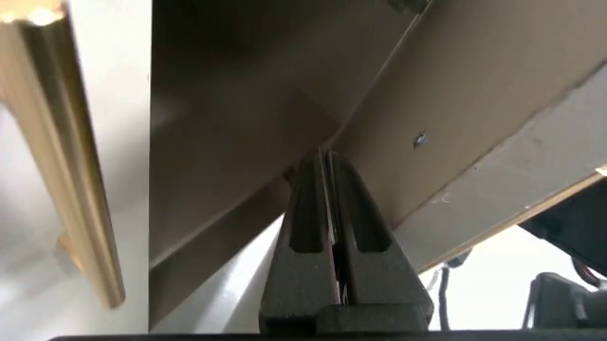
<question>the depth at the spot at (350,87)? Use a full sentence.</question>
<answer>Measured from the camera, the spot at (350,87) is 46.5 centimeters away.</answer>
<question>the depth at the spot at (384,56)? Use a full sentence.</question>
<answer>Measured from the camera, the spot at (384,56) is 40.3 centimeters away.</answer>
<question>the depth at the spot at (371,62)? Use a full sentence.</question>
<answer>Measured from the camera, the spot at (371,62) is 42.1 centimeters away.</answer>
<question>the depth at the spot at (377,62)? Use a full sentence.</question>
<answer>Measured from the camera, the spot at (377,62) is 41.3 centimeters away.</answer>
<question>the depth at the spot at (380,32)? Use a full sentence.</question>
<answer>Measured from the camera, the spot at (380,32) is 39.7 centimeters away.</answer>
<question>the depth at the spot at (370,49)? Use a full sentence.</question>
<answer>Measured from the camera, the spot at (370,49) is 41.5 centimeters away.</answer>
